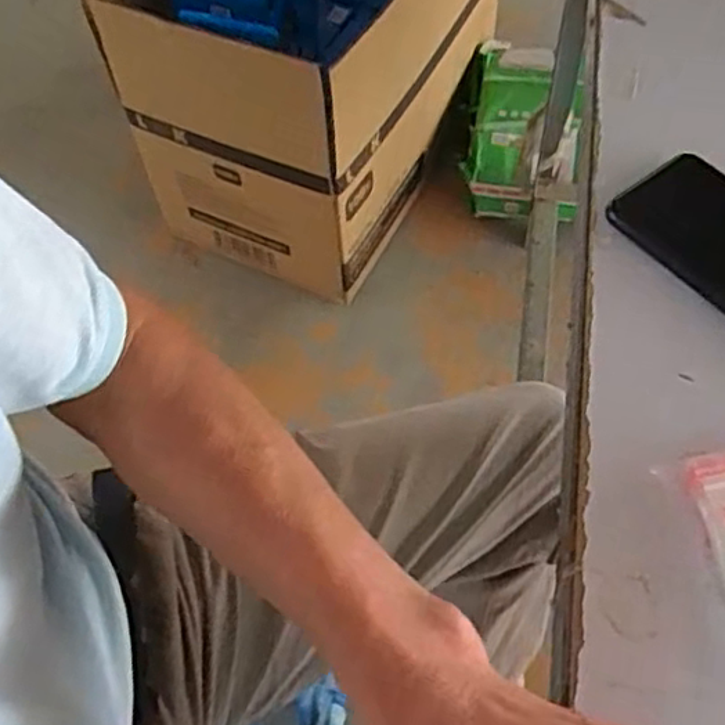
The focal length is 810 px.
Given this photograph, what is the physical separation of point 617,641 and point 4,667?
265mm

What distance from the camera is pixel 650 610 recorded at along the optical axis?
0.389 metres

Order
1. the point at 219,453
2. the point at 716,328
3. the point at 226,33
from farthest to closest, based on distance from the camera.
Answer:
the point at 226,33 → the point at 716,328 → the point at 219,453

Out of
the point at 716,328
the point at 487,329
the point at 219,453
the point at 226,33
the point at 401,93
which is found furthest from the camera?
the point at 487,329

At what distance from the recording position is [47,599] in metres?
0.380

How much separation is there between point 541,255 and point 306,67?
0.512 m

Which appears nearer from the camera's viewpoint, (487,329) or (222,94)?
(222,94)

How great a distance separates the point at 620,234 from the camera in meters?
0.502

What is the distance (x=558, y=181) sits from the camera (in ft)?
4.410

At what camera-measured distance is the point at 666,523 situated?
40.7 centimetres

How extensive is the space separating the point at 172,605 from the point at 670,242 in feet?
1.210

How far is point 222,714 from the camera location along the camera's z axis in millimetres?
491

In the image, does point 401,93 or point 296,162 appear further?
point 401,93

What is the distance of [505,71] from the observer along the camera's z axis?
1.482m

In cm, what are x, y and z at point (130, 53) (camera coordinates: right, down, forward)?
(-33.0, -44.1, 112.5)

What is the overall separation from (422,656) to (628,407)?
0.199 metres

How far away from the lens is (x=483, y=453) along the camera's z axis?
2.023 ft

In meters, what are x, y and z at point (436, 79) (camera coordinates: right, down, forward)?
(0.129, -0.496, 1.408)

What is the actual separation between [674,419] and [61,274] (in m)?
0.313

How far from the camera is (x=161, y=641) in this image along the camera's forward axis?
1.557 ft

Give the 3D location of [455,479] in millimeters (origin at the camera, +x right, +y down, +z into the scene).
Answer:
(69, 87, 620)

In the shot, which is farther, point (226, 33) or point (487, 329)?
point (487, 329)

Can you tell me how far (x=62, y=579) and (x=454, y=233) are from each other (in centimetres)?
124.8
